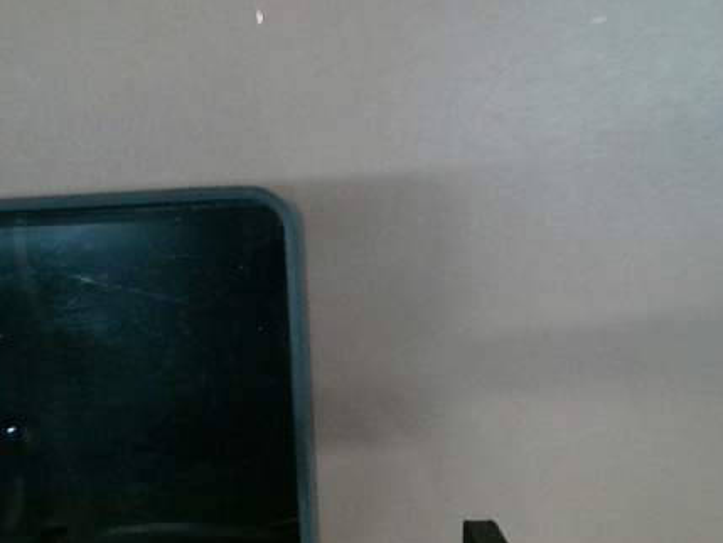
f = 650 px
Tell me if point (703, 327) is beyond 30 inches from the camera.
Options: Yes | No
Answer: No
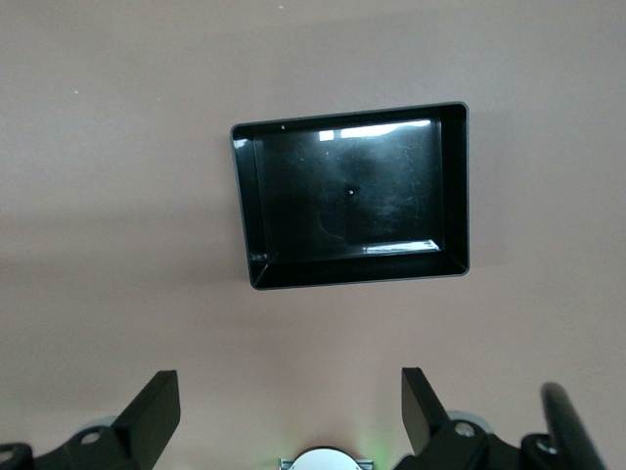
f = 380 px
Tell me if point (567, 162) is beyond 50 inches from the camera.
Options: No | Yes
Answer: No
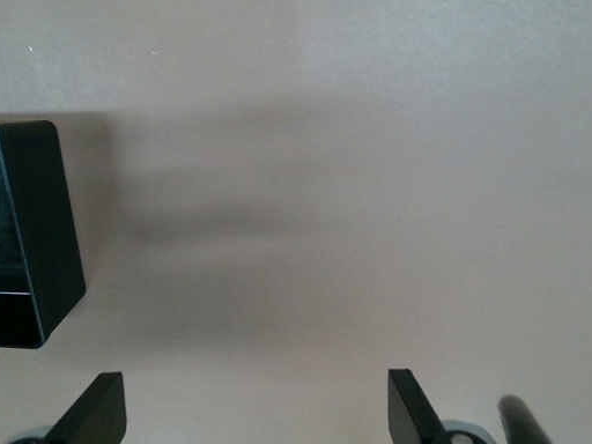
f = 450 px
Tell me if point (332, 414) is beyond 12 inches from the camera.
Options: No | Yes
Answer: Yes
